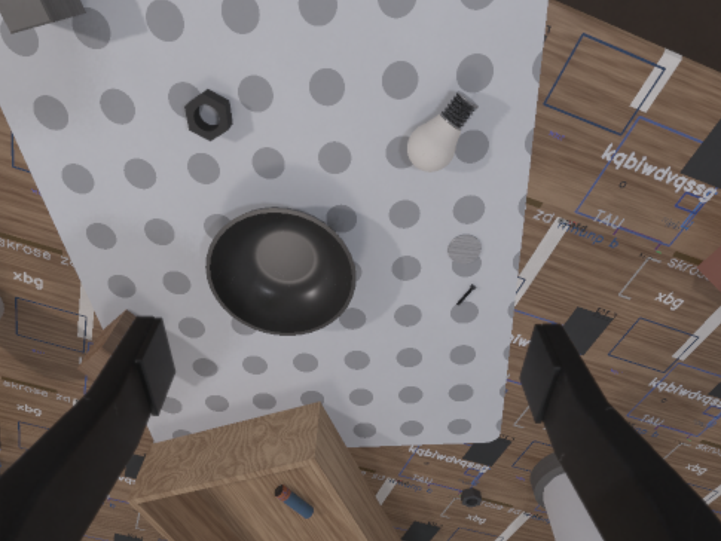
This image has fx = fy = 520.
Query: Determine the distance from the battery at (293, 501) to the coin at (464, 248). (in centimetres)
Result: distance from the battery at (293, 501) to the coin at (464, 248) is roughly 33.6 centimetres
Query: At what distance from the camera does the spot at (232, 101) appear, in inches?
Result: The depth of the spot at (232, 101) is 13.4 inches.
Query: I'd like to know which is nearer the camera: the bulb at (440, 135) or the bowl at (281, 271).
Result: Between the bulb at (440, 135) and the bowl at (281, 271), the one closer to the camera is the bulb.
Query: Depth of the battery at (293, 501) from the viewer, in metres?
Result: The distance between the lens and the battery at (293, 501) is 0.542 metres.
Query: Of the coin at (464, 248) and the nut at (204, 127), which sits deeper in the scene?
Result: Of the coin at (464, 248) and the nut at (204, 127), the more remote from the camera is the coin.
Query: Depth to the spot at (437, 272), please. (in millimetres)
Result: The range from the camera to the spot at (437, 272) is 407 millimetres.
